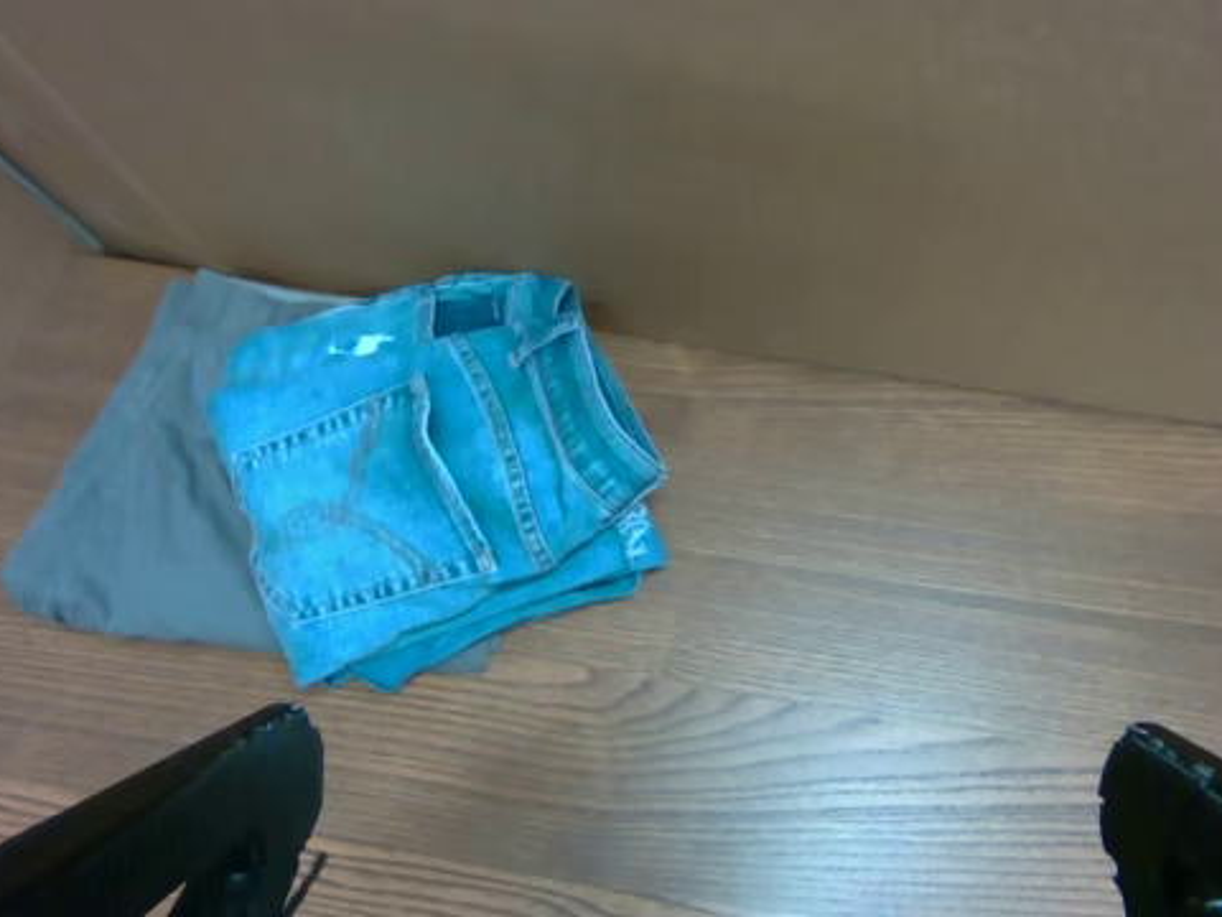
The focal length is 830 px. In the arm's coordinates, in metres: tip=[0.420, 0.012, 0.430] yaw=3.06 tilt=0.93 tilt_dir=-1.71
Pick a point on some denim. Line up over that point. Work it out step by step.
Denim: at (441, 457)
Where the gripper would land: (657, 851)
Offset right in the image: about -0.139 m
Offset up in the image: about 0.209 m
Image right, in the arm's axes = (cos(yaw), sin(yaw)) = (cos(3.06), sin(3.06)) = (-0.997, 0.082)
Image up, in the arm's axes = (-sin(yaw), cos(yaw)) = (-0.082, -0.997)
Move = offset right * image right + offset up * image up = -0.139 * (-0.997, 0.082) + 0.209 * (-0.082, -0.997) = (0.121, -0.220) m
New position = tip + move = (0.420, 0.012) + (0.121, -0.220) = (0.541, -0.208) m
Length of the move = sqrt(0.121^2 + (-0.220)^2) = 0.251 m
Lined up before moving (within 0.02 m)? 0.251 >= 0.02, so no
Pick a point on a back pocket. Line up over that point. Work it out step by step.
Back pocket: at (367, 536)
Where the gripper would land: (657, 851)
Offset right in the image: about -0.177 m
Offset up in the image: about 0.163 m
Image right, in the arm's axes = (cos(yaw), sin(yaw)) = (cos(3.06), sin(3.06)) = (-0.997, 0.082)
Image up, in the arm's axes = (-sin(yaw), cos(yaw)) = (-0.082, -0.997)
Move = offset right * image right + offset up * image up = -0.177 * (-0.997, 0.082) + 0.163 * (-0.082, -0.997) = (0.163, -0.177) m
New position = tip + move = (0.420, 0.012) + (0.163, -0.177) = (0.583, -0.165) m
Length of the move = sqrt(0.163^2 + (-0.177)^2) = 0.241 m
Lined up before moving (within 0.02 m)? 0.241 >= 0.02, so no
